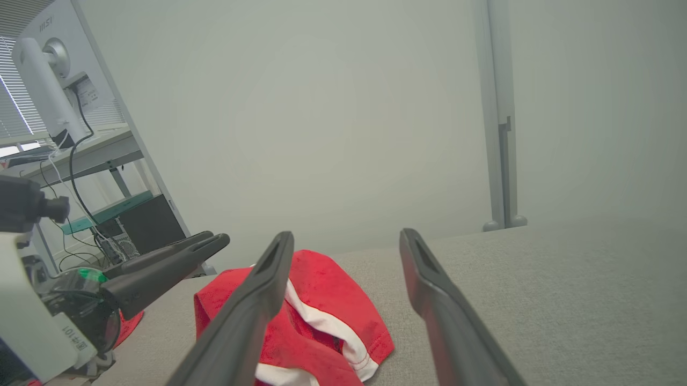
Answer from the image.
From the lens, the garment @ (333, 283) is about 30.8 cm away.
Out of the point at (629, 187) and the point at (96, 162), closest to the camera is the point at (629, 187).
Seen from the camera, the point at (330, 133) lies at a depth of 68.9 cm.
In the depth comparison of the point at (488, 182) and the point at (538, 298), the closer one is the point at (538, 298).
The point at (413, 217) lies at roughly 73.5 cm from the camera.
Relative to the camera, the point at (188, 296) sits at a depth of 48.8 cm.
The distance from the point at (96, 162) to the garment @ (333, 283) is 108.2 cm.
